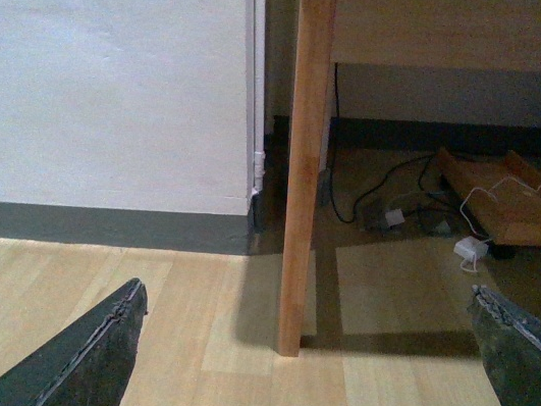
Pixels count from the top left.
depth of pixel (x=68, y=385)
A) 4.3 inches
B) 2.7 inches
B
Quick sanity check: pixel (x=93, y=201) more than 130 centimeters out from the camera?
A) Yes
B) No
B
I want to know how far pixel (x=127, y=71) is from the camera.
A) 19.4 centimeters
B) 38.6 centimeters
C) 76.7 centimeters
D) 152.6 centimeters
C
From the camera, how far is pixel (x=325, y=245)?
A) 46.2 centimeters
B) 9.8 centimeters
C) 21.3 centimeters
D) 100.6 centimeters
D
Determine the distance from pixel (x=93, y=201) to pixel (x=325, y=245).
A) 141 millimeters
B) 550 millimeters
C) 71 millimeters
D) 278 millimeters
B
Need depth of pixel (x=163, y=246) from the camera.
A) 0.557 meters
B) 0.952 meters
B
